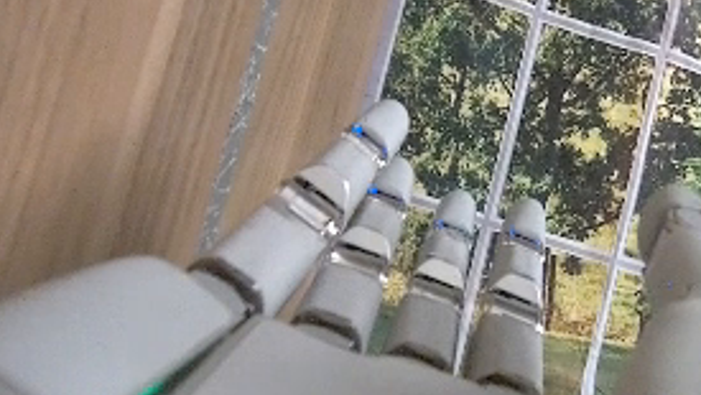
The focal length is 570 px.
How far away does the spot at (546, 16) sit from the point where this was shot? 535mm
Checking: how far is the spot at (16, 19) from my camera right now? 152mm
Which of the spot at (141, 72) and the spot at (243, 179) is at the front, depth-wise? The spot at (141, 72)
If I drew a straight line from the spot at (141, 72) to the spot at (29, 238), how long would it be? 59mm
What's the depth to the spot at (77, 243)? 194mm
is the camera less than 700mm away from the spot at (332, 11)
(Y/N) Y
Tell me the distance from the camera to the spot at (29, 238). 174mm
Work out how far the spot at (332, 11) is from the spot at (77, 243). 237mm
